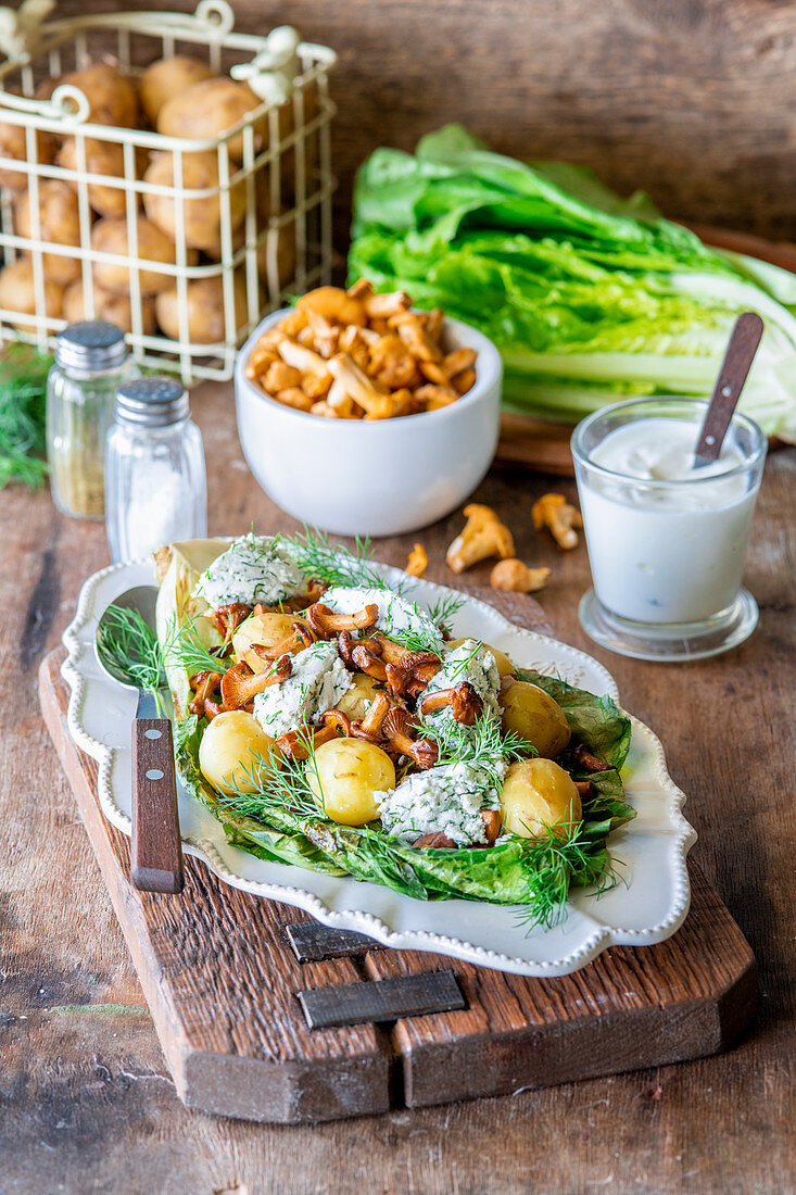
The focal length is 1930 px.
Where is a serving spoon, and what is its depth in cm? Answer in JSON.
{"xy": [149, 769], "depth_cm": 78.4}
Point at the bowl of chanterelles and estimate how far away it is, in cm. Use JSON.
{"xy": [367, 410], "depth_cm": 101.1}
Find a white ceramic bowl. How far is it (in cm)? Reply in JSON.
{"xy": [371, 450], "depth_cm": 101.1}
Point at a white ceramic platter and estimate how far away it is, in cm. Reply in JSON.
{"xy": [378, 905], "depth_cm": 75.5}
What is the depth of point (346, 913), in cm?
74.9
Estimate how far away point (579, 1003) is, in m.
0.74
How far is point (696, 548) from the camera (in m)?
0.95
